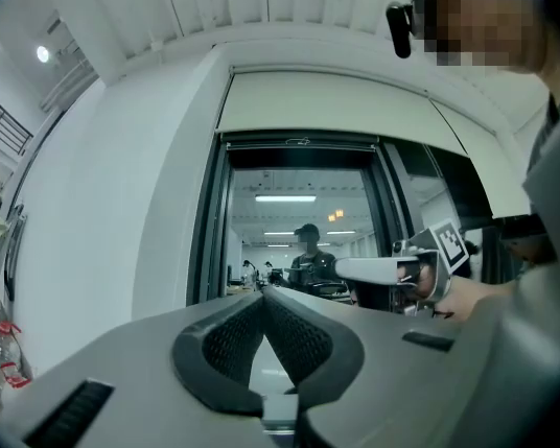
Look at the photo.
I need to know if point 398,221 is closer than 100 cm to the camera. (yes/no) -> Yes
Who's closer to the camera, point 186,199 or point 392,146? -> Point 186,199
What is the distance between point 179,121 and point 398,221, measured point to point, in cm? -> 91.0 cm
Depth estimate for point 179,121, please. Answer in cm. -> 37.6 cm
